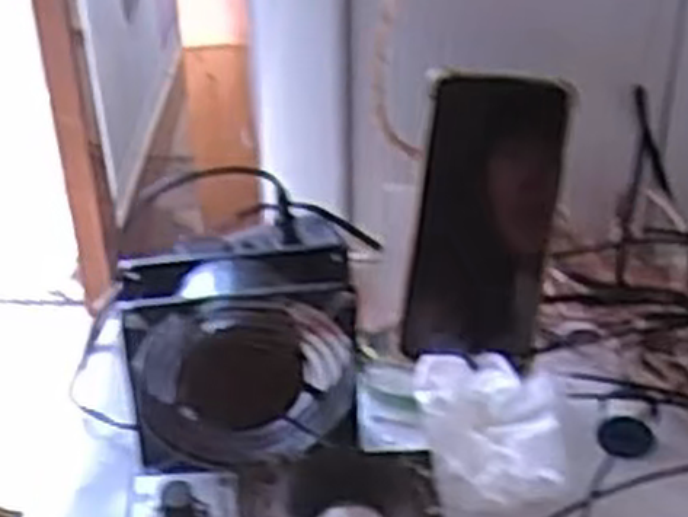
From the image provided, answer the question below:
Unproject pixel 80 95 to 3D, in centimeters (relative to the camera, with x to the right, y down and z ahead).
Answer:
(-31.3, -19.4, 136.3)

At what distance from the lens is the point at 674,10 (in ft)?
2.23

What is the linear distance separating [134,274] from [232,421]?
0.303ft

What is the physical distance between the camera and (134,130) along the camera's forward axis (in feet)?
5.32

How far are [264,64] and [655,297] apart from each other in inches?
14.27

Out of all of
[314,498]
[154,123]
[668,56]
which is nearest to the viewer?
[314,498]

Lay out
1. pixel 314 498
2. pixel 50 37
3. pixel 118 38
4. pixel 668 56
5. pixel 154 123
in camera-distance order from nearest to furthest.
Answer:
pixel 314 498
pixel 668 56
pixel 50 37
pixel 118 38
pixel 154 123

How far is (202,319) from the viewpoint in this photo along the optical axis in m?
0.60

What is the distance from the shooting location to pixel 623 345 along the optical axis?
64.8 cm

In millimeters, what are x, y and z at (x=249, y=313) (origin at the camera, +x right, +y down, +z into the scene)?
(-50, 29, 610)

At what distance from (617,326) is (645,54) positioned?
0.16 m

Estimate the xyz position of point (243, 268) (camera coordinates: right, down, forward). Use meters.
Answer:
(-0.053, 0.005, 0.615)

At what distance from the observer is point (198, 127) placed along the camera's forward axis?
1.41m

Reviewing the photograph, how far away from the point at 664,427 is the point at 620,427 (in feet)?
0.07

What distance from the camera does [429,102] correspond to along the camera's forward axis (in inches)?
25.21

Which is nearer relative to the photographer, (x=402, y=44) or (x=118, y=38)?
(x=402, y=44)

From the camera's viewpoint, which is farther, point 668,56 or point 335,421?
point 668,56

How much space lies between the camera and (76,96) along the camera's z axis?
1.35 meters

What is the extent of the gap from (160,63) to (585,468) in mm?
1278

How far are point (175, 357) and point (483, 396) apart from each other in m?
0.16

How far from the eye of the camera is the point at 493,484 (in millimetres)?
575

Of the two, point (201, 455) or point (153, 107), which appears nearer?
point (201, 455)

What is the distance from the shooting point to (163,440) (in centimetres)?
60.4
